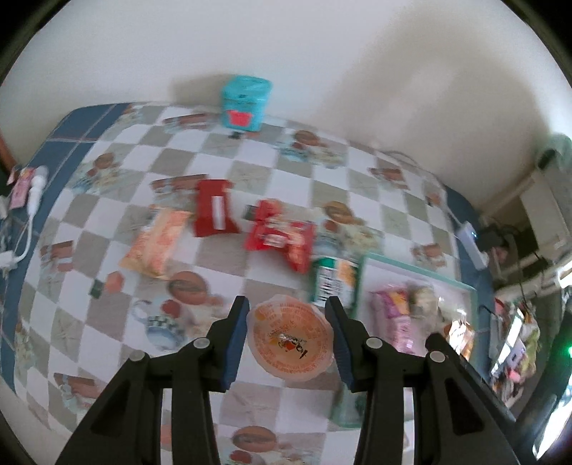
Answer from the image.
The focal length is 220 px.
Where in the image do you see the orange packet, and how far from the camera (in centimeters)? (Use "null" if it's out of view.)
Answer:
(155, 241), 21.6 cm
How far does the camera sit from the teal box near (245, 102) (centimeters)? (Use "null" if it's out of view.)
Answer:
30.3 cm
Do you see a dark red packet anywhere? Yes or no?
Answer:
yes
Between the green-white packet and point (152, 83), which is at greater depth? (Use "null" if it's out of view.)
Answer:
point (152, 83)
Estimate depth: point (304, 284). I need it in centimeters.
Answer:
27.8 cm
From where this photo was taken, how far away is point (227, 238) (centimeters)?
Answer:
28.0 cm
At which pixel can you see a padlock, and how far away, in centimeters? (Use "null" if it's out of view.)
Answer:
null
